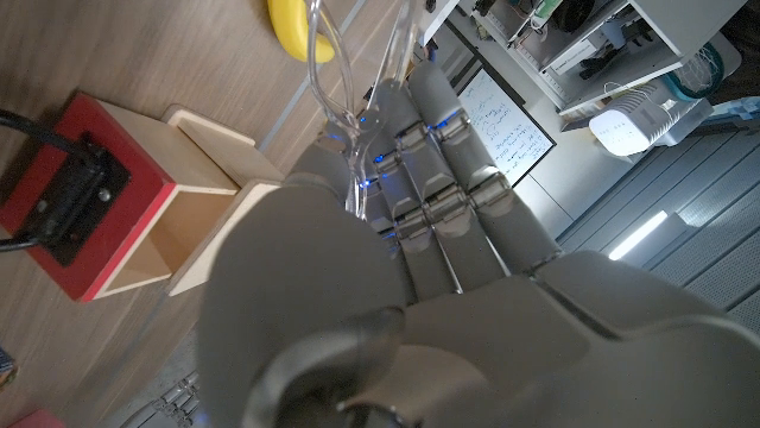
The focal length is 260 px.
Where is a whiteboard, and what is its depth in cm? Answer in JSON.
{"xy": [515, 140], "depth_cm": 203.7}
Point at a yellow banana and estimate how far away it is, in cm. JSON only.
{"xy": [293, 46], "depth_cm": 30.3}
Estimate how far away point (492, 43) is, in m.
2.03
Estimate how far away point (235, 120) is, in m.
0.35
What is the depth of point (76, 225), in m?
0.19
